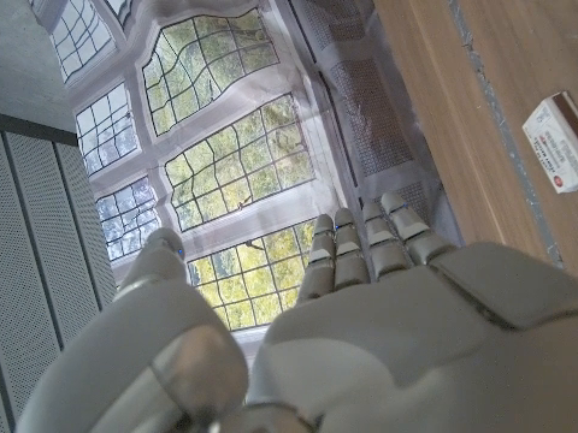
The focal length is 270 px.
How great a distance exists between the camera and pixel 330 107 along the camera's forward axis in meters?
0.505

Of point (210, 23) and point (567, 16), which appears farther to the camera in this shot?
point (210, 23)

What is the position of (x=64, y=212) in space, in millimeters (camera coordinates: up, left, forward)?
(17, 1108, 1404)

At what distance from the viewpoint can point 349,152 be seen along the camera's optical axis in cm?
49.5

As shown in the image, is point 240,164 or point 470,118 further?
point 240,164

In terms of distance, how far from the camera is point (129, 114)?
69.4cm

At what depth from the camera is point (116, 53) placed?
71.5 centimetres

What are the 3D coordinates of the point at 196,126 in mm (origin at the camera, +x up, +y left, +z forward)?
(180, 199, 604)

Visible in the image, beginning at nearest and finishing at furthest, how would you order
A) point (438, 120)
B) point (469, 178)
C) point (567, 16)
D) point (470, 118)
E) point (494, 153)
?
point (567, 16) < point (494, 153) < point (470, 118) < point (469, 178) < point (438, 120)

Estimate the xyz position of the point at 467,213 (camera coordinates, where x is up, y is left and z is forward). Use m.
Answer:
(0.004, -0.287, 0.412)

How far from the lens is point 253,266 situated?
0.558 m

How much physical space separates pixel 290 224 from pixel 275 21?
39.4cm

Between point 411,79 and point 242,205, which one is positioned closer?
point 411,79

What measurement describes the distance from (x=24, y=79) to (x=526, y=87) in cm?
166.0

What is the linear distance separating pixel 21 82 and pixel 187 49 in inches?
43.65

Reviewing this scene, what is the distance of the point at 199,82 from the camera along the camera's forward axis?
1.942 feet

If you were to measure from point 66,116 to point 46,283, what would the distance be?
0.776 m

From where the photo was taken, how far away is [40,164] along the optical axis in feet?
4.547

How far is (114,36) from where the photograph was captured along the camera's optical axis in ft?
2.321

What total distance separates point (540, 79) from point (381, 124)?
32.3 cm

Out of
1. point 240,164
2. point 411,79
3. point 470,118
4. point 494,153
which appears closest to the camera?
point 494,153

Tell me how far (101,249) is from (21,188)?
39.7 cm

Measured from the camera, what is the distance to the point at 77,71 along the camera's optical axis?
0.786 m
